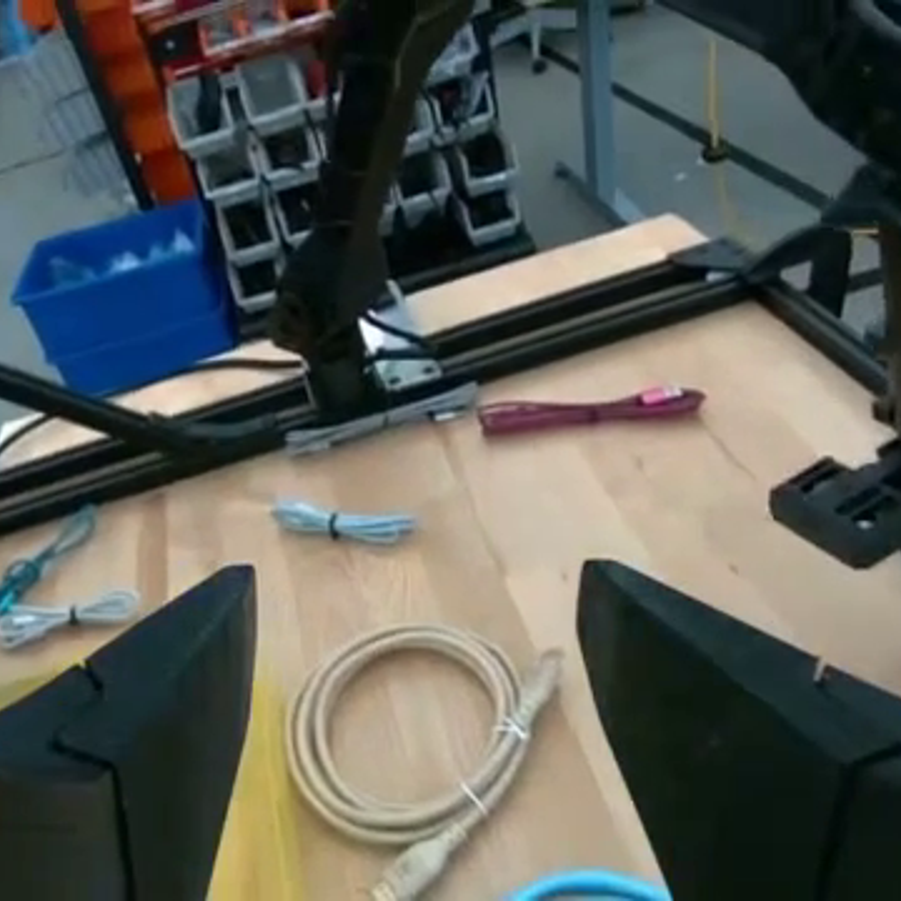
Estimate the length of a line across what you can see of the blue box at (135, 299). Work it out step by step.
True size ≈ 53.1 cm
Edge pixels: (34, 328), (217, 277)
Apparent size = √((217 − 34)² + (328 − 277)²) = 190 px
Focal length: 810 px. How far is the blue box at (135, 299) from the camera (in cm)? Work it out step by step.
Distance = focal length × true size / apparent size = 810 × 53.1 / 190 = 226.4 cm
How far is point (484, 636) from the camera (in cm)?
51.0
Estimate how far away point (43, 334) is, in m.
2.261
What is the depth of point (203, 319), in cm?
228.6
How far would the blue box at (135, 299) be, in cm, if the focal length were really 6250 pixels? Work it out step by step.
Distance = focal length × true size / apparent size = 6250 × 53.1 / 190 = 1746.7 cm
